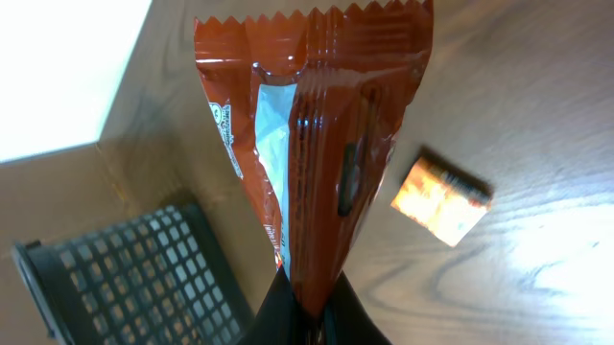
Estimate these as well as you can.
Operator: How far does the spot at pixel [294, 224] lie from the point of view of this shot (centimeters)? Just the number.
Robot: 7.0
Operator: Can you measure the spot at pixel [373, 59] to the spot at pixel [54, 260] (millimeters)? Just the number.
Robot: 536
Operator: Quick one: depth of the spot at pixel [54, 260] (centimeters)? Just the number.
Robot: 43.2
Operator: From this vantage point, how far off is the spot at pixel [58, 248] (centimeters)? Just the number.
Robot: 44.2
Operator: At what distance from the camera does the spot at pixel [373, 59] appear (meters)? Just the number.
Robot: 0.070
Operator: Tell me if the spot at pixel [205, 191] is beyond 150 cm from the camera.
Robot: Nope
